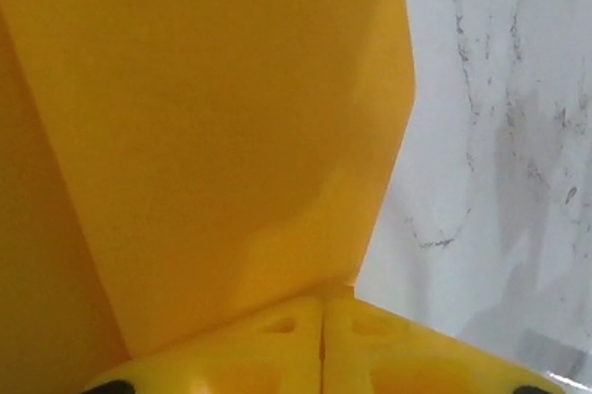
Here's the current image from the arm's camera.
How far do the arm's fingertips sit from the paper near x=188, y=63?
50 mm

